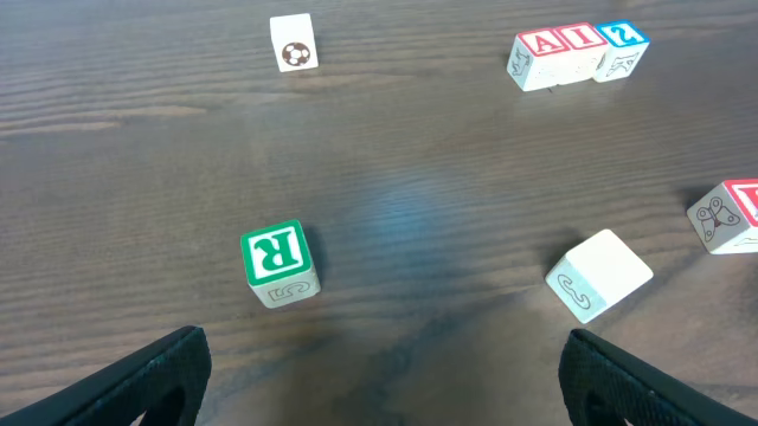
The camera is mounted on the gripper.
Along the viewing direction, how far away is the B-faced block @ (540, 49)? 27.0cm
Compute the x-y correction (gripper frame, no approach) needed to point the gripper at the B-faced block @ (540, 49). 11.2cm to the right, then 5.8cm up
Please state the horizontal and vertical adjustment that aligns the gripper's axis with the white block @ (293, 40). 6.6cm to the left, then 6.2cm up
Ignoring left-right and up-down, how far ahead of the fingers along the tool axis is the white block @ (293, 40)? 23.8cm
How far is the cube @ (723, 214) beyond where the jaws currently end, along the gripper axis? 11.4cm
